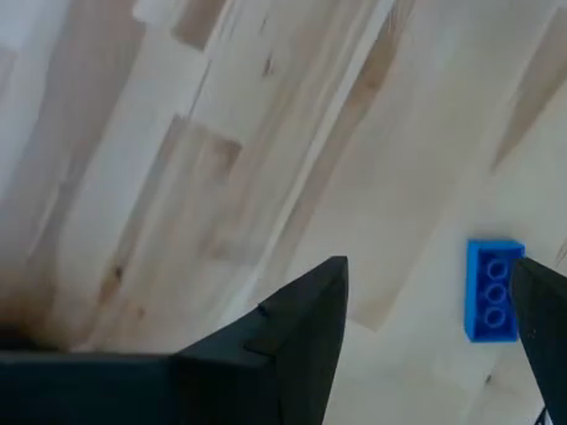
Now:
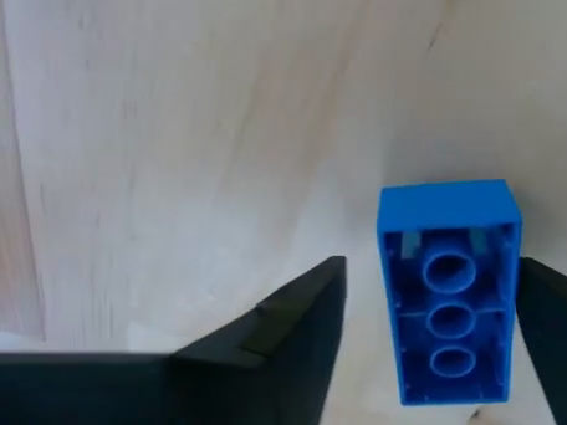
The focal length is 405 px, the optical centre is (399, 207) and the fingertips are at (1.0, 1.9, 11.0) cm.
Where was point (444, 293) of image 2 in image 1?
[495, 279]
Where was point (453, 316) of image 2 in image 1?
[496, 291]
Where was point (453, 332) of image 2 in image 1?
[496, 299]
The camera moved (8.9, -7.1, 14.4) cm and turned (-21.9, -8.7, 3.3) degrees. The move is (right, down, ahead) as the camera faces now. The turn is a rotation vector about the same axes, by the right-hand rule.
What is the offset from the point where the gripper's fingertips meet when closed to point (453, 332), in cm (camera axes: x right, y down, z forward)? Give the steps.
In image 1: (496, 299)
Lens distortion: small
With the camera's turn undone = (496, 299) rotated by (21.9, 8.7, -3.3) degrees = (564, 135)
Shift in y = 135 − 332 = -197 px
Pixels from centre = 135 − 207 = -72 px
Depth = (focal length × move down − pixels from centre × move ahead) / shift = (405 × (-7.1) − (-72) × 14.4) / (-197) = (-2875.5 − (-1036.8)) / (-197) = -1838.7 / (-197) = 9.3 cm
Right of the camera = (x − centre x) × depth / focal length = (453 − 399) × 9.3 / 405 = 1.2 cm
Down from the camera = (y − centre y) × depth / focal length = (332 − 207) × 9.3 / 405 = 2.9 cm
From the fingertips = (right, down, depth) − fingertips = (1.2, 2.9, 9.3) − (1.0, 1.9, 11.0) = (0.2, 1.0, -1.7) cm
Between the fingers? yes
